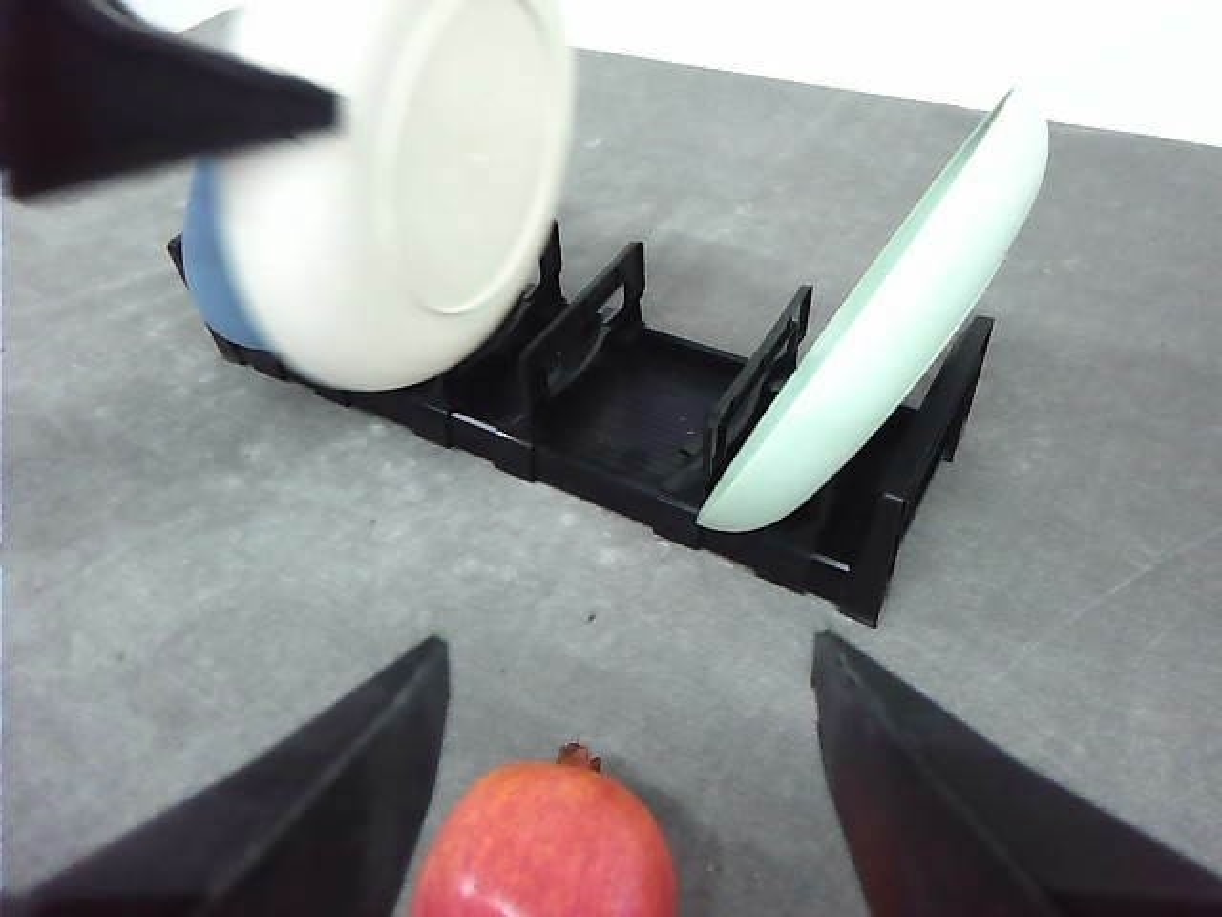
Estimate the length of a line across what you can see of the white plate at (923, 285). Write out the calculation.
Physical size ≈ 16.5 cm
Edge pixels: (740, 529), (1045, 123)
Apparent size = √((1045 - 740)² + (529 - 123)²) = 508 px
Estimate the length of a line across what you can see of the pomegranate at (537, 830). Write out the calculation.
Physical size ≈ 6.3 cm
Edge pixels: (442, 830), (659, 830)
Apparent size = 659 - 442 = 217 px
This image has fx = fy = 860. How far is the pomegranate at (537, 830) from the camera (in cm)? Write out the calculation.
Depth = focal length × physical size / apparent size = 860 × 6.3 / 217 = 25.0 cm
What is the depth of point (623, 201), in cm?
61.0
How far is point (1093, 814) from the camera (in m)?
0.078
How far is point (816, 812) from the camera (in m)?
0.309
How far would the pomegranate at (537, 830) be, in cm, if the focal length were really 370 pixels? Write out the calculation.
Depth = focal length × physical size / apparent size = 370 × 6.3 / 217 = 10.7 cm
